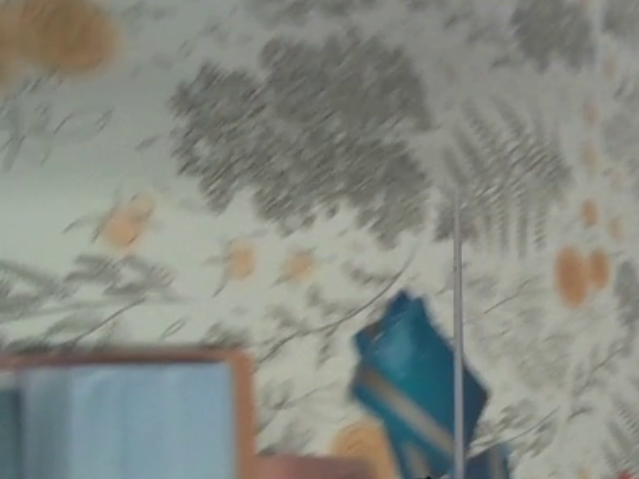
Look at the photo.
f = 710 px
Input: What distance separates pixel (x=254, y=51) from pixel (x=444, y=450) in centimeters? Round it.
Output: around 21 centimeters
Input: quick q: pixel (x=46, y=172) under 15 centimeters from the cam?
Output: nope
Input: Depth-wise, pixel (x=469, y=470) or pixel (x=595, y=447): which comes first?
Output: pixel (x=469, y=470)
Input: Distance of pixel (x=254, y=51) from the lens in centimeters? Round it.
Output: around 30 centimeters
Input: What's the range from the camera to pixel (x=62, y=62) in centimeters? Round it.
Output: around 25 centimeters
Input: What's the z-distance of pixel (x=444, y=450) from the camera in centimeters? Round it.
Output: around 34 centimeters
Input: What is the true 3D distance from pixel (x=46, y=172) to pixel (x=595, y=447) in centimeters? Round it.
Output: around 36 centimeters
Input: What distance is there between pixel (x=469, y=470) and pixel (x=200, y=275) in centimeters? Round it.
Output: around 18 centimeters
